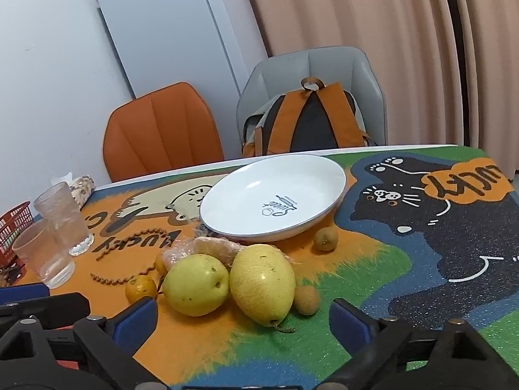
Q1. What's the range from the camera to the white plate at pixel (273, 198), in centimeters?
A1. The white plate at pixel (273, 198) sits about 46.0 centimeters away.

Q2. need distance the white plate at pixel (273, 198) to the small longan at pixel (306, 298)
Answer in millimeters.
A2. About 215 millimeters, straight-line.

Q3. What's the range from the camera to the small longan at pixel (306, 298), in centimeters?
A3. About 27.4 centimeters.

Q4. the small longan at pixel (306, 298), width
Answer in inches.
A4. About 1.0 inches.

